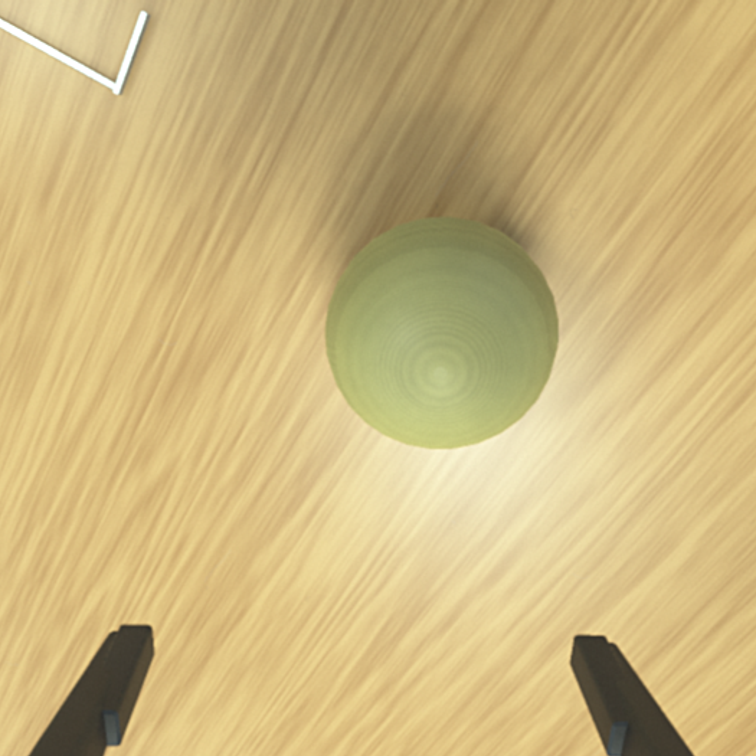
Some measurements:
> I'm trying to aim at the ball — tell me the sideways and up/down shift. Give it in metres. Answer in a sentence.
To center the ball on the tool axis, the gripper moves 0.020 metres to the right and 0.046 metres up.
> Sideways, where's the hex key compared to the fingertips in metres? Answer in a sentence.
To be in line with the hex key, the fingertips should slide 0.092 metres to the left.
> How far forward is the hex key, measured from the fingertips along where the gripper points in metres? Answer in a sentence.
The hex key lies ahead of the gripper tips, along the gripper axis, by 0.131 metres.
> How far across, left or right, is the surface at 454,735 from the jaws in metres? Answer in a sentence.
To line the gripper up with the surface at 454,735, it needs to move 0.042 metres to the right.
